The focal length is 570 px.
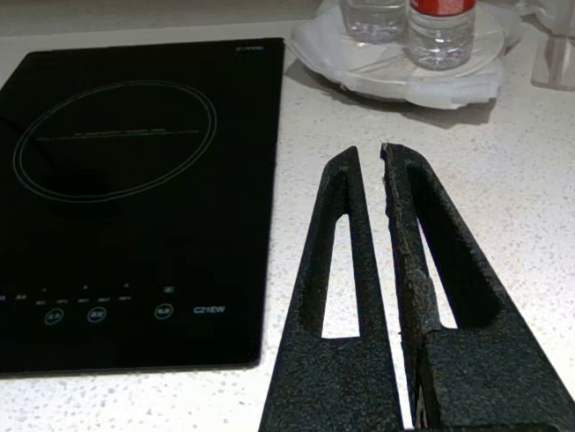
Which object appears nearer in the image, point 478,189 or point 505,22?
point 478,189

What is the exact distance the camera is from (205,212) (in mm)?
463

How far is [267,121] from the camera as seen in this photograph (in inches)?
21.38

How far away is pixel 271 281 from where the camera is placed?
415 mm

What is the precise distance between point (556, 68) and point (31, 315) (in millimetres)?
524

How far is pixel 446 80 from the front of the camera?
1.634 feet

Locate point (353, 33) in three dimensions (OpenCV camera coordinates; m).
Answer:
(0.067, -0.188, 0.567)

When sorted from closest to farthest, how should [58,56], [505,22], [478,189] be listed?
1. [478,189]
2. [505,22]
3. [58,56]

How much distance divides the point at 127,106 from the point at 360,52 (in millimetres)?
242

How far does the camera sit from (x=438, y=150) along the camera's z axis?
19.54 inches

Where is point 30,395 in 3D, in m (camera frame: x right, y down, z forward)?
(-0.159, 0.110, 0.374)

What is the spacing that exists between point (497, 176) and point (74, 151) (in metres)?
0.381

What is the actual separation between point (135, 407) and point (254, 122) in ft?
0.921

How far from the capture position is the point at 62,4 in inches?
27.94

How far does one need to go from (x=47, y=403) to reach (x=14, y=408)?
0.065 ft

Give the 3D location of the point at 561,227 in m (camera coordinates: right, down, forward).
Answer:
(0.210, 0.009, 0.421)

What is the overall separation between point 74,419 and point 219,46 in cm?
43.7

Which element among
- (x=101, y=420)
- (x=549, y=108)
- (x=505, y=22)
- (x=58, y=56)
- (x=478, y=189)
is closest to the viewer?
(x=101, y=420)

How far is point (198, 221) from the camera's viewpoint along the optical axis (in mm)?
456

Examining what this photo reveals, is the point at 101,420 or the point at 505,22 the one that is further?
the point at 505,22

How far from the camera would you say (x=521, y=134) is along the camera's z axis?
501 millimetres

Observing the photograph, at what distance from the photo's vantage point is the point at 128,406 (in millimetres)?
360

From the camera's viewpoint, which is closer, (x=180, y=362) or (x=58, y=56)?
(x=180, y=362)
